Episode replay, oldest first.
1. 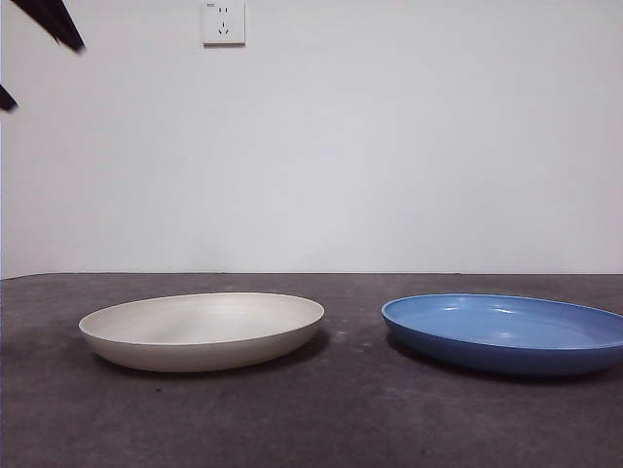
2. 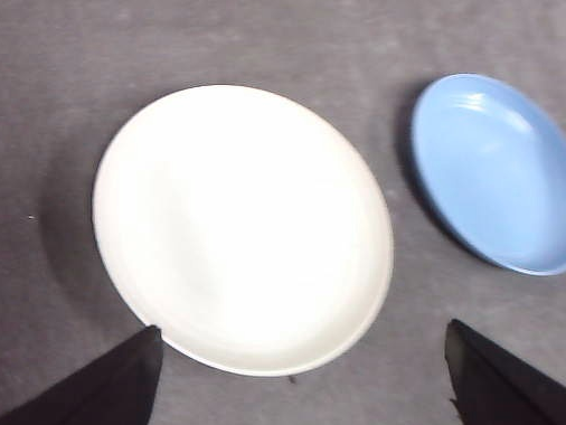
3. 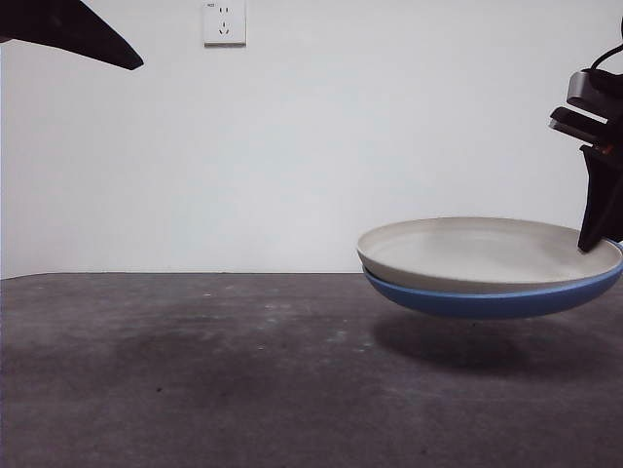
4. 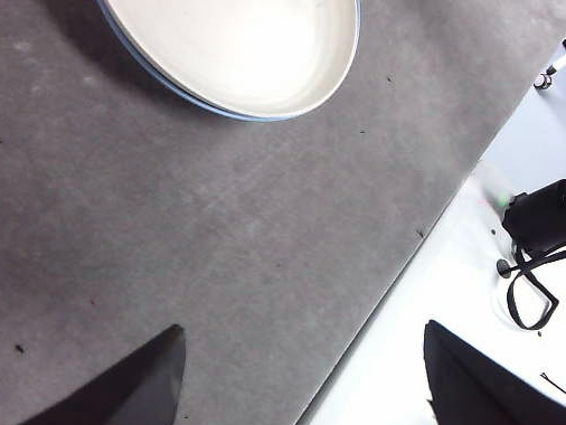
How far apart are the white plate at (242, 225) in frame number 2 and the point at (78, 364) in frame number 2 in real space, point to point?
The distance is about 130 millimeters.
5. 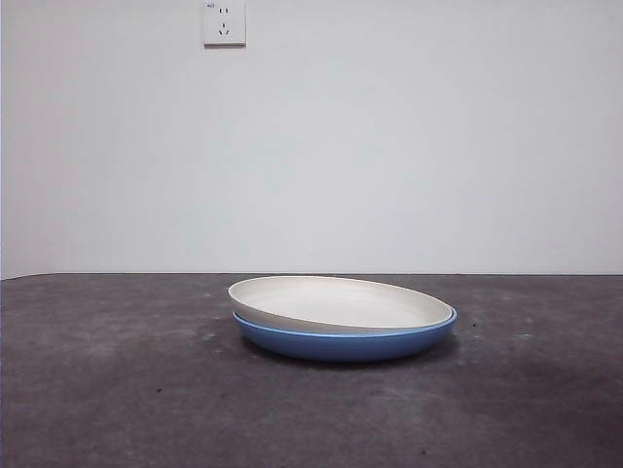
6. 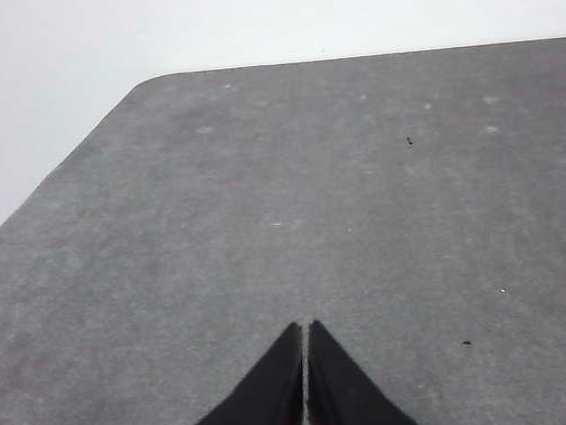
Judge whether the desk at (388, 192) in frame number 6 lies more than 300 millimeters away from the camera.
Yes.
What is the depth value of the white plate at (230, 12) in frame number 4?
The depth is 403 millimeters.
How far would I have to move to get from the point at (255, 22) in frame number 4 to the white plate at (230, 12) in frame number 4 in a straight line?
It comes to 22 millimeters.
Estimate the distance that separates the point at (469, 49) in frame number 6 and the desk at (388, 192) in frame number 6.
roughly 375 millimeters
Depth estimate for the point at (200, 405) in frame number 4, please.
Maybe 310 millimeters.
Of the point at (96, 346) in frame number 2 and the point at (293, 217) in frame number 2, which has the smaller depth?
Pretty sure it's the point at (96, 346) in frame number 2.
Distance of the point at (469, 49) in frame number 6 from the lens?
Approximately 664 millimeters.
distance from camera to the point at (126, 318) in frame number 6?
The camera is 311 millimeters from the point at (126, 318) in frame number 6.
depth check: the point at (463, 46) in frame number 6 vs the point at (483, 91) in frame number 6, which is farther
The point at (463, 46) in frame number 6 is farther.
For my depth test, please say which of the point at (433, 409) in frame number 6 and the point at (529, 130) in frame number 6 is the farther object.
The point at (529, 130) in frame number 6 is further away.
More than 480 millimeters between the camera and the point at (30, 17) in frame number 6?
Yes.
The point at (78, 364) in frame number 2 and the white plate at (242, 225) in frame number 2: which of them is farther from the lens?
The white plate at (242, 225) in frame number 2, it's more distant.
